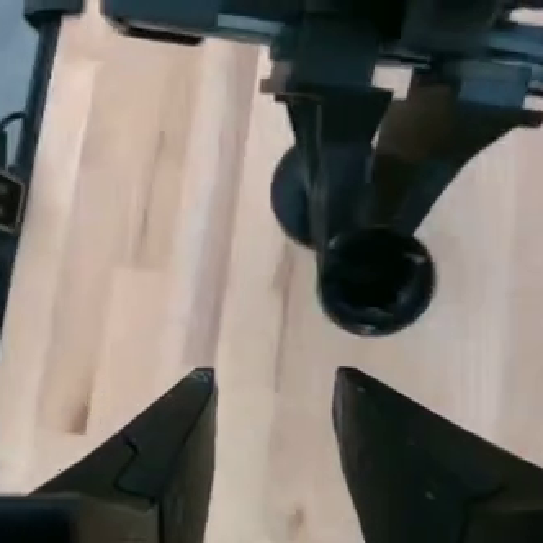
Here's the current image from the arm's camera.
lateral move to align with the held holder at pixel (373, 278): 35 millimetres to the right
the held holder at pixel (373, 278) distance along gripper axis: 56 millimetres
